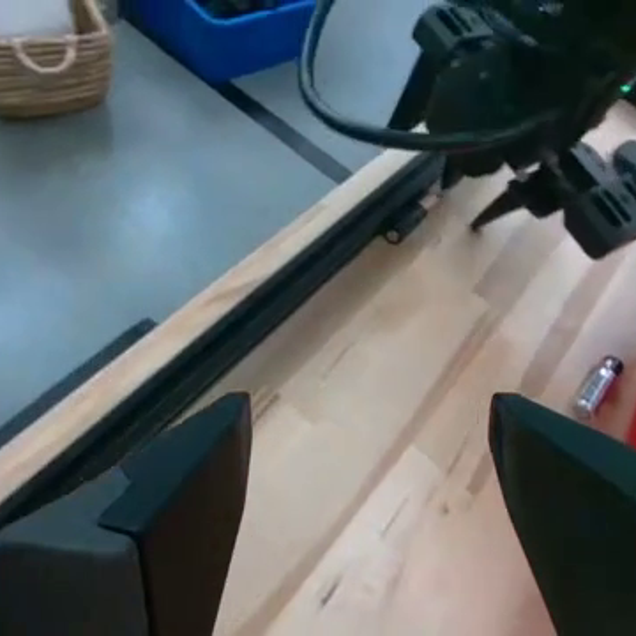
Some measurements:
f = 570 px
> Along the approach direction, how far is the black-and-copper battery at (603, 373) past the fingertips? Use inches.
Around 8.7 in forward.
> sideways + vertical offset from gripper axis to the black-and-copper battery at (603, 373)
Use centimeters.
The alignment correction needed for the black-and-copper battery at (603, 373) in the gripper's own frame is 15.7 cm to the right and 9.2 cm down.
